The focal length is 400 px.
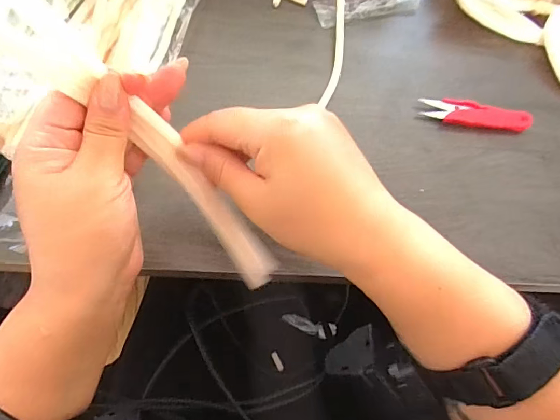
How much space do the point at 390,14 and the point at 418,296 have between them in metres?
0.339

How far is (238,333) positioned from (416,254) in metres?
0.365

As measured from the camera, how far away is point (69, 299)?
0.649ft

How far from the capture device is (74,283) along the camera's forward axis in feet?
0.645

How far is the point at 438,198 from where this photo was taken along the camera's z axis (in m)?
0.362

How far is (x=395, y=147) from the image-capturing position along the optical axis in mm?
377

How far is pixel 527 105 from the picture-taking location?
418mm

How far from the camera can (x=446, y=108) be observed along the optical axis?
392 mm

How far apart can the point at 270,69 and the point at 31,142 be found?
25.0cm

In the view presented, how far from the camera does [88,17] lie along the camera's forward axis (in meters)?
0.322

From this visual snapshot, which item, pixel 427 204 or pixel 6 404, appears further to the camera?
pixel 427 204

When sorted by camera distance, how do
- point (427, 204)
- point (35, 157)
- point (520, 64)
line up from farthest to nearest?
point (520, 64), point (427, 204), point (35, 157)

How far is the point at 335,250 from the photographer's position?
0.697 feet

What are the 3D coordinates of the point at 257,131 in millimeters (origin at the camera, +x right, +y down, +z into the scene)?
(-12, -40, 207)

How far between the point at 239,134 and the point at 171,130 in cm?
4.9

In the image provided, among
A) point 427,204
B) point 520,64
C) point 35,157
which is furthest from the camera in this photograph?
point 520,64

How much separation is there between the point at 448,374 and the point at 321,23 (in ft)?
1.134

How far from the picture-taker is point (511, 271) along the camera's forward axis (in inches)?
13.72

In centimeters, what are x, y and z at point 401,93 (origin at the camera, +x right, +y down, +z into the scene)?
(11.6, -11.3, 39.8)

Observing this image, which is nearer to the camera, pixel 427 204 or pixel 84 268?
pixel 84 268

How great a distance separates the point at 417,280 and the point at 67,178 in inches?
7.25

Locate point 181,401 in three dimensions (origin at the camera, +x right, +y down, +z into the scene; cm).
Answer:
(-8.7, 16.9, 35.1)

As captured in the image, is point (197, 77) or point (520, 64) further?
point (520, 64)
